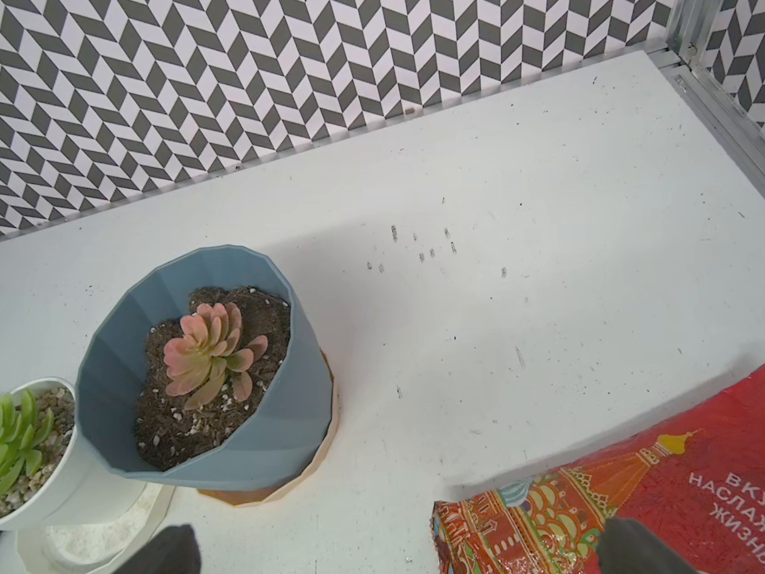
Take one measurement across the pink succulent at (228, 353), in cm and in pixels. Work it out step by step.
Actual span ≈ 5.8 cm
Opposite edges: (164, 359), (264, 351)
Span in pixels = √((264 − 164)² + (359 − 351)²) = 100 px
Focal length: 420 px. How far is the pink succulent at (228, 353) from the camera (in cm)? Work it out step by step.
Depth = focal length × actual span ÷ span in pixels = 420 × 5.8 ÷ 100 = 24.4 cm
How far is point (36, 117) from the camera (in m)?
0.480
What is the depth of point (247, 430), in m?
0.204
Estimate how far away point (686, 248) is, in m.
0.334
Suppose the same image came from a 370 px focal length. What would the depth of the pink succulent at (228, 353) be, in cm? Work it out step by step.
Depth = focal length × actual span ÷ span in pixels = 370 × 5.8 ÷ 100 = 21.5 cm
